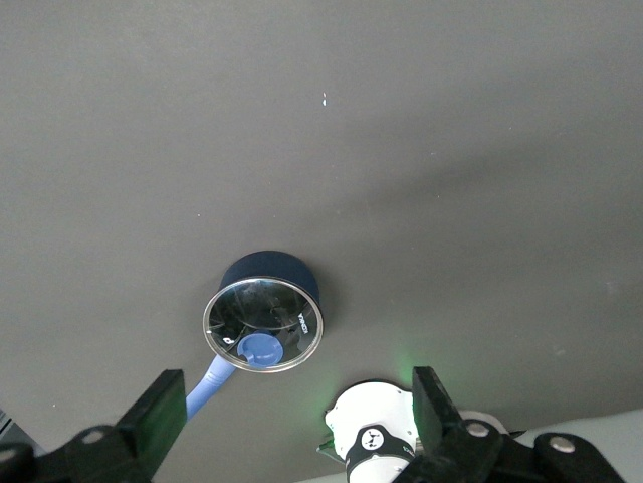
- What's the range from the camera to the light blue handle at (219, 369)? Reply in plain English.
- Around 53.9 cm.
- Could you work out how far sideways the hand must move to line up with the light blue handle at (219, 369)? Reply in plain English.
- About 13.6 cm left.
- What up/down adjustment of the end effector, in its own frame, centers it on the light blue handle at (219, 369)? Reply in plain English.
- Move 14.2 cm down.
